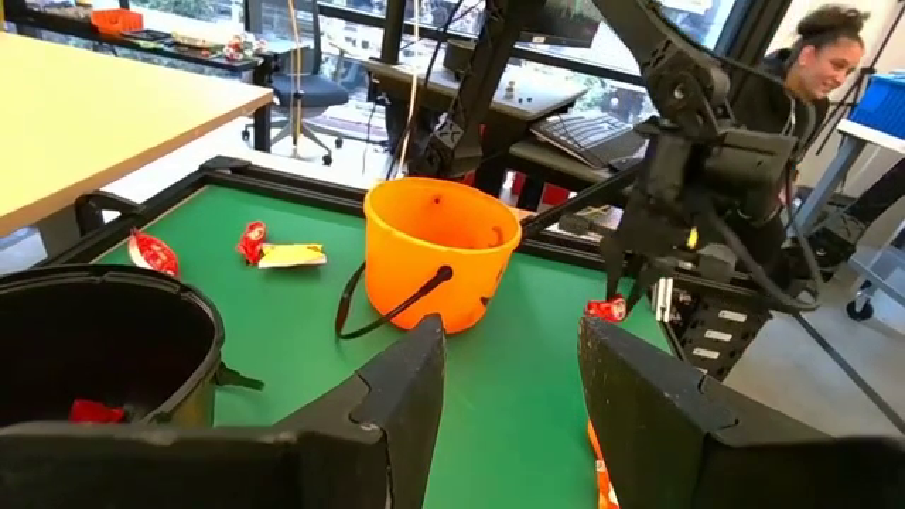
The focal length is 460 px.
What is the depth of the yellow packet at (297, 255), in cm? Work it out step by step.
Physical size ≈ 7.4 cm
Edge pixels: (263, 255), (324, 255)
Size in pixels = 324 - 263 = 61 px
Depth = focal length · physical size / size in pixels = 460 · 7.4 / 61 = 55.8 cm
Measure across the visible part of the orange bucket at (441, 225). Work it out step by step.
Physical size ≈ 15.5 cm
Edge pixels: (366, 249), (507, 262)
Size in pixels = √((507 - 366)² + (262 - 249)²) = 142 px
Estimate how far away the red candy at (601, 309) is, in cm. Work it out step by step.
Physical size ≈ 4.4 cm
Edge pixels: (586, 309), (625, 309)
Size in pixels = 625 - 586 = 39 px
Depth = focal length · physical size / size in pixels = 460 · 4.4 / 39 = 51.9 cm
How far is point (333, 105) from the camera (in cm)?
283.3
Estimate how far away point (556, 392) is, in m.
0.497
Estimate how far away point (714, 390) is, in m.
0.068
